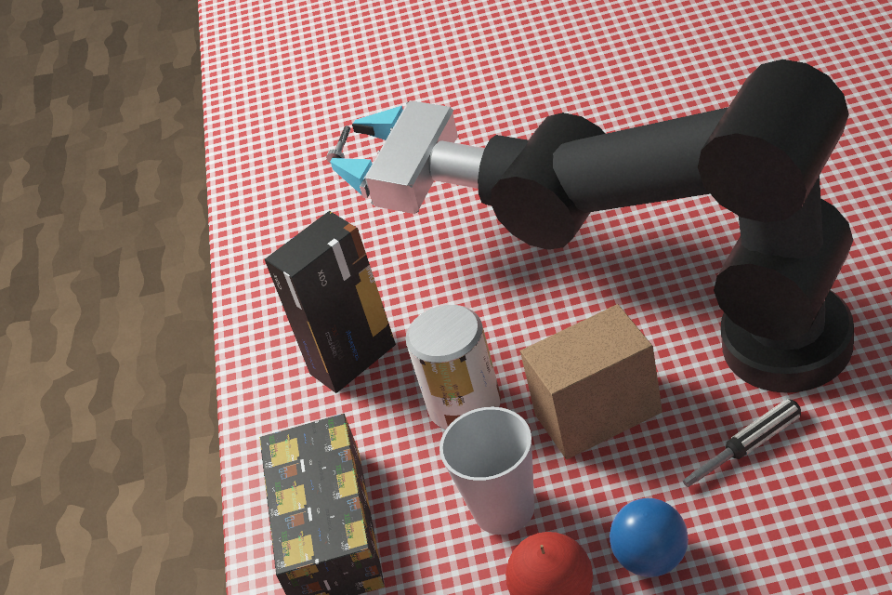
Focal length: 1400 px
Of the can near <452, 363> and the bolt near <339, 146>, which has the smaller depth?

the can

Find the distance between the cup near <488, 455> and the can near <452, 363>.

9 cm

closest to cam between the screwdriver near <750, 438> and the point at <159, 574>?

the screwdriver near <750, 438>

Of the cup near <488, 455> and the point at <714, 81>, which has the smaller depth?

the cup near <488, 455>

